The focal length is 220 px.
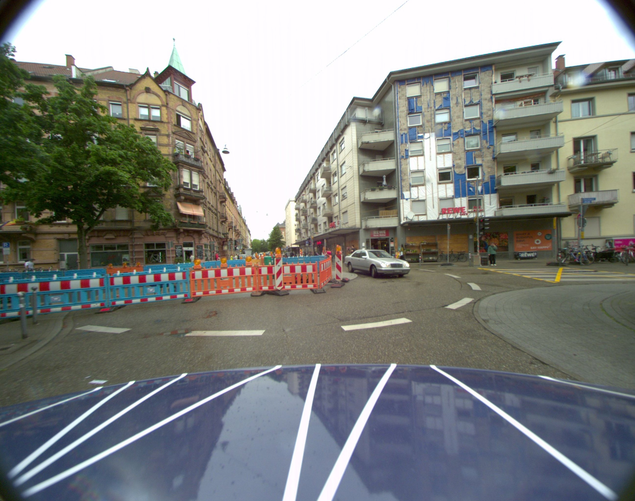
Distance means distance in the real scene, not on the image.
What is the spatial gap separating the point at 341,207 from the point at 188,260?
17.8 m

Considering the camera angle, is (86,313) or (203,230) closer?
(86,313)

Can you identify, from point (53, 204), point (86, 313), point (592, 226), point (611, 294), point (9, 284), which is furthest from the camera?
point (592, 226)

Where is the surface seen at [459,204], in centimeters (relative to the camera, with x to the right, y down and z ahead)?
(1270, -440, 2007)

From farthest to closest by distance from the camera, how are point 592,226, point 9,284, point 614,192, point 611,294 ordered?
point 592,226, point 614,192, point 9,284, point 611,294

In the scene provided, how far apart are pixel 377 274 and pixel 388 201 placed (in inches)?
530

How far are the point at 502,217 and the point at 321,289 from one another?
693 inches

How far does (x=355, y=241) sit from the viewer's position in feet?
78.3

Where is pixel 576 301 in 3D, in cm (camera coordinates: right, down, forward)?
(699, 132, 604)

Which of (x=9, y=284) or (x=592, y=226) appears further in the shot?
(x=592, y=226)

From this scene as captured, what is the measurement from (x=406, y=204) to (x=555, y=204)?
37.0 feet

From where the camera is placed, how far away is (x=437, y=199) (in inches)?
804

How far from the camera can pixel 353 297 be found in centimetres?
762

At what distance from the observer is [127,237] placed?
22.2 meters

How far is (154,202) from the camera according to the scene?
2265cm

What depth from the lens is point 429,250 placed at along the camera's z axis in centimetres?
2010

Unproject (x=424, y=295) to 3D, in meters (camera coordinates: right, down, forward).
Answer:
(3.59, 1.45, 7.57)

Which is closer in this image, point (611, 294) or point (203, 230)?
point (611, 294)

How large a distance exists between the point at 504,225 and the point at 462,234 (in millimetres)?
3358

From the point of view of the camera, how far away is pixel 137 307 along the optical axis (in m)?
6.83

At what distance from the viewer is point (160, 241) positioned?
898 inches

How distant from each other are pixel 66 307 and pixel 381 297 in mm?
11874

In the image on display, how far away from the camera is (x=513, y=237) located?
1929cm
